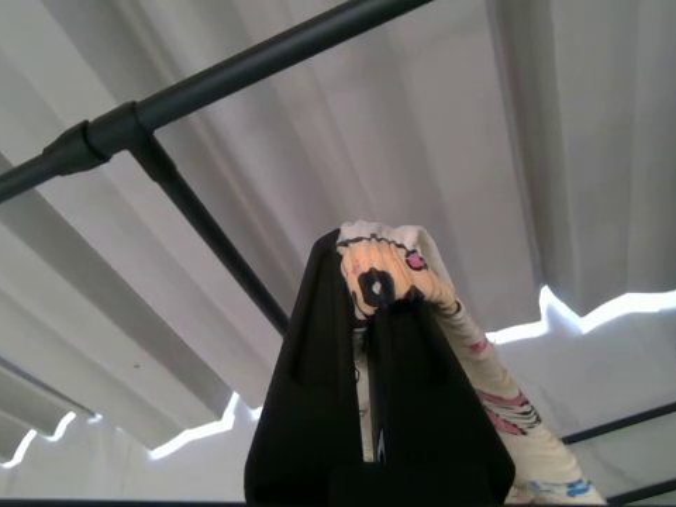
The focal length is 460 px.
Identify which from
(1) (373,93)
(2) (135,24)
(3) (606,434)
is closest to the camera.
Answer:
(2) (135,24)

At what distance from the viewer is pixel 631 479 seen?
1.035 meters

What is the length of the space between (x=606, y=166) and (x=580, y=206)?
101 mm

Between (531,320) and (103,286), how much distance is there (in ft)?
3.766

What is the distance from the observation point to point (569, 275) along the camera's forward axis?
4.066 feet

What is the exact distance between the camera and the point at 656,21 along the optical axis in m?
0.851

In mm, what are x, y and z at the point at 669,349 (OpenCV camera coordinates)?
(815, 239, 1181)

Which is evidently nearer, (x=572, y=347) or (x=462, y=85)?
(x=462, y=85)

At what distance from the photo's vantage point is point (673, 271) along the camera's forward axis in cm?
122.3

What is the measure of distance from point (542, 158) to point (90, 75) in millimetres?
898

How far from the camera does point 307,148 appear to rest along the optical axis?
0.933 metres

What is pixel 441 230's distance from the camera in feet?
3.627

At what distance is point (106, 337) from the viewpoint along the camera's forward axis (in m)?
1.207

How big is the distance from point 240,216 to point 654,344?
107.3 cm

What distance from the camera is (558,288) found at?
1299 millimetres

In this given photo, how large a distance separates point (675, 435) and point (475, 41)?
958mm

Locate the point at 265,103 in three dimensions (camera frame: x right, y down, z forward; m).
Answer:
(-0.136, -0.279, 0.855)

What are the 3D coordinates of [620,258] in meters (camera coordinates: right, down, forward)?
(0.708, 0.013, 1.202)

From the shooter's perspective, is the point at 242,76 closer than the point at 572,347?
Yes

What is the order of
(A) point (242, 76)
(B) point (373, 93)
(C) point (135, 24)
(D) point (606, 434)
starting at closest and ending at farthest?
(A) point (242, 76)
(C) point (135, 24)
(B) point (373, 93)
(D) point (606, 434)

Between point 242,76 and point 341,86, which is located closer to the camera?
point 242,76

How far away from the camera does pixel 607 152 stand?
3.360 feet

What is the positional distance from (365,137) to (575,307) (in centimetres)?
79.6
